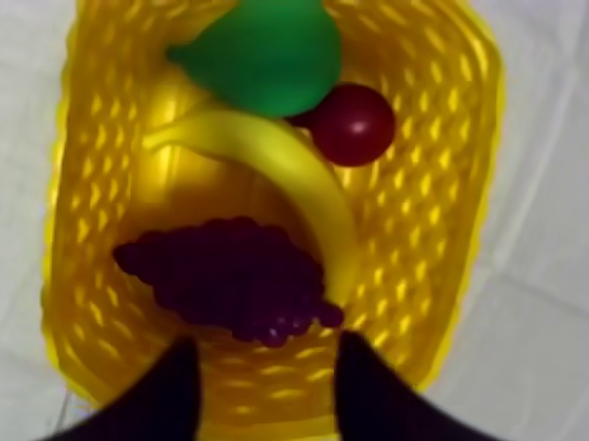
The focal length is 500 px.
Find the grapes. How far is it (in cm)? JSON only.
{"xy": [226, 273], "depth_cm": 24.2}
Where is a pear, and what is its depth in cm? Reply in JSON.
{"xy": [265, 52], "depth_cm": 21.4}
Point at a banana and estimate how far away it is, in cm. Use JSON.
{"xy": [278, 159], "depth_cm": 24.7}
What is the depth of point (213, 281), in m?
0.24
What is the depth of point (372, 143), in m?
0.24
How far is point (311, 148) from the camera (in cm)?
25.1
